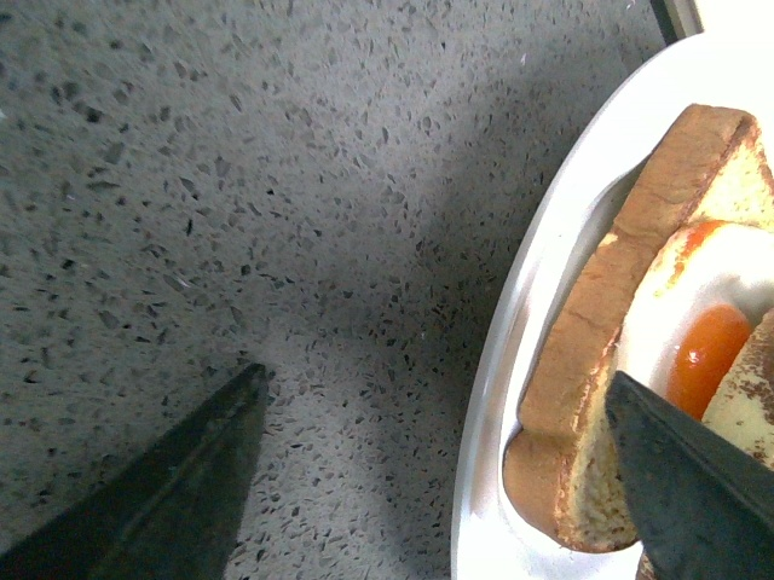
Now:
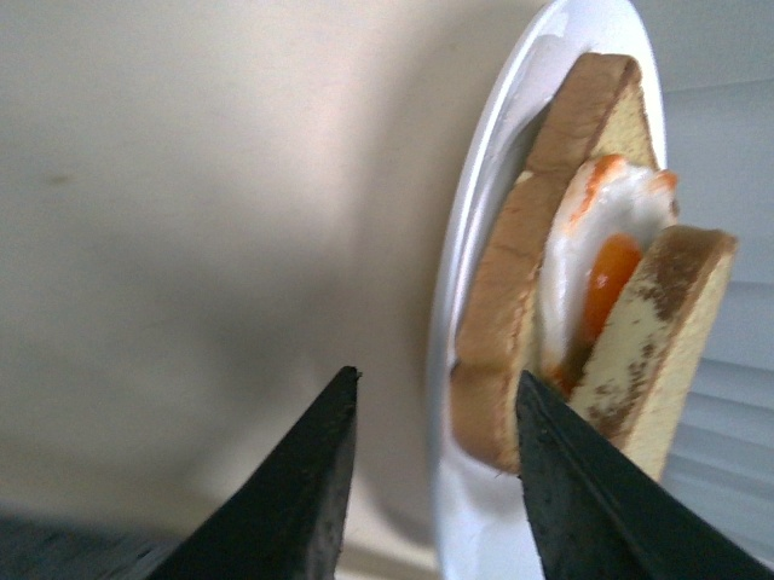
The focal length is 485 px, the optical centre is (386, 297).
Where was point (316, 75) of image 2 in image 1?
out of view
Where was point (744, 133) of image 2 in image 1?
out of view
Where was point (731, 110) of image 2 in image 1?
out of view
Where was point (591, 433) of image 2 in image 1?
on the gripper
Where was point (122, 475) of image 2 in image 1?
out of view
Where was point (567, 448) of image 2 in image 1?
on the gripper
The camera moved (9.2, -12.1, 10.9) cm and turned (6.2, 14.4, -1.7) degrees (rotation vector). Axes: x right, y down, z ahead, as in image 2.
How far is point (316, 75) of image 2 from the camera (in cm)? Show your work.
Match in image 1: out of view, so can't triangulate
Depth ≈ 10.2 cm
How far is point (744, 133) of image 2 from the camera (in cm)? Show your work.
Match in image 1: out of view, so can't triangulate
Depth ≈ 25.0 cm
